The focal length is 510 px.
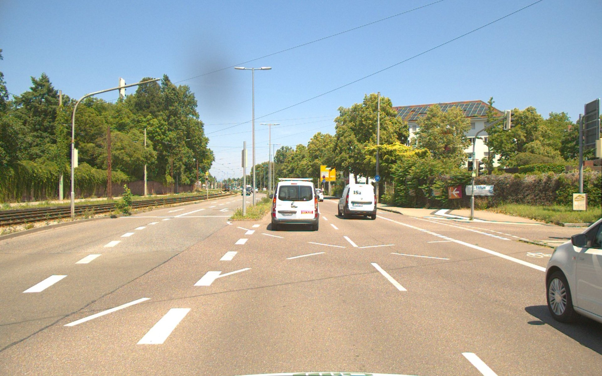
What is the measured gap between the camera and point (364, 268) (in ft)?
31.8

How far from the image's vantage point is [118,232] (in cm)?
1743

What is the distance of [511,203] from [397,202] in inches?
507

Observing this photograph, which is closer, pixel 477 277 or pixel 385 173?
pixel 477 277

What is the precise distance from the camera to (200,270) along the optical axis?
9.35 metres

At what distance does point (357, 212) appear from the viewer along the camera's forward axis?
25.9 m

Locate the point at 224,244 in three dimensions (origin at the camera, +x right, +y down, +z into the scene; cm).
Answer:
(-219, 153, 1360)

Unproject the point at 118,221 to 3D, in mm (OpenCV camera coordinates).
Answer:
(-8860, 1632, 23938)

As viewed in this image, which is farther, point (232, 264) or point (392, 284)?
point (232, 264)

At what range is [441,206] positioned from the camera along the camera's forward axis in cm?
3839

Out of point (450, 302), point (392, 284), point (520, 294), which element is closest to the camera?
point (450, 302)

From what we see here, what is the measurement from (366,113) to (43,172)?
152 feet

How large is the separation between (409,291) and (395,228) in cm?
1271

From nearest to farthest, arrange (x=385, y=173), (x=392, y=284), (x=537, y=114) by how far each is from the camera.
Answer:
1. (x=392, y=284)
2. (x=385, y=173)
3. (x=537, y=114)

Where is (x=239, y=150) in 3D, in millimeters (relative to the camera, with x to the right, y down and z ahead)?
(-3258, -1613, 24887)

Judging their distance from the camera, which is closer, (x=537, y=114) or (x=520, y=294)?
(x=520, y=294)

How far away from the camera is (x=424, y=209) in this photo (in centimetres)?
3605

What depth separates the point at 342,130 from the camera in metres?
79.5

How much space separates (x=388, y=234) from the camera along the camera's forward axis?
56.5 feet

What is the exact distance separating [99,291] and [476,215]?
87.1 ft

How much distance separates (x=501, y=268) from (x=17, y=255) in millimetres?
10682

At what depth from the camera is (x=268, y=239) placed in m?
15.2

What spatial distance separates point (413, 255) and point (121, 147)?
66939mm
